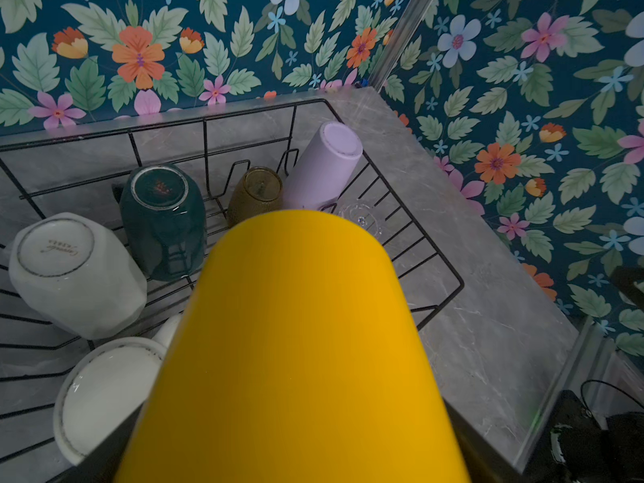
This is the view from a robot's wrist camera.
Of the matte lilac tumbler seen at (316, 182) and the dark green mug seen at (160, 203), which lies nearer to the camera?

dark green mug

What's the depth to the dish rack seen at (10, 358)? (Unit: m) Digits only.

0.267

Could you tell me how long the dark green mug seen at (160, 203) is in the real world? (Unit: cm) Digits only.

12.2

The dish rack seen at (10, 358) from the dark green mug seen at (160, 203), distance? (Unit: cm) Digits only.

21.8

